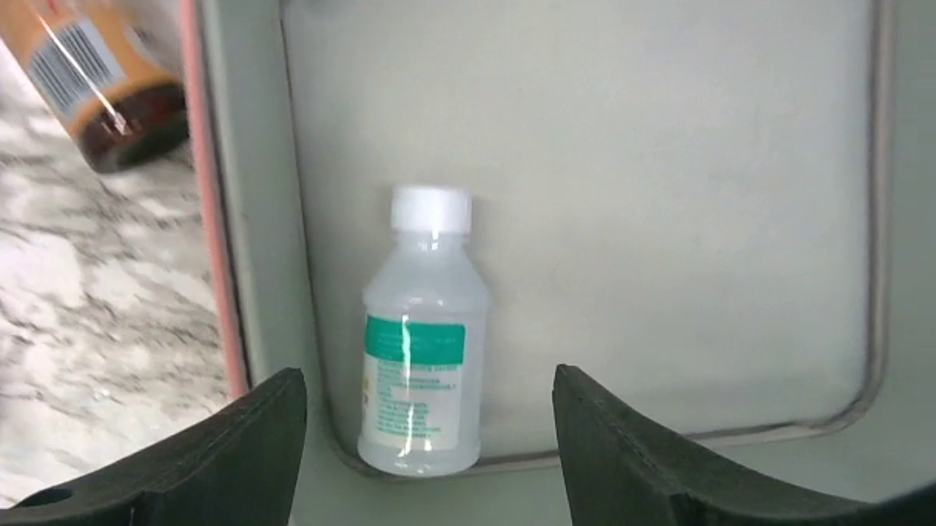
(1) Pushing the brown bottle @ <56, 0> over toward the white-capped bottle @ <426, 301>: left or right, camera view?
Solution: right
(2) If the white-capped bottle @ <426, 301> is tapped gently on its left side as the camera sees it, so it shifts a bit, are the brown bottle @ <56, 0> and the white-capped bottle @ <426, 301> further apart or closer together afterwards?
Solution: further apart
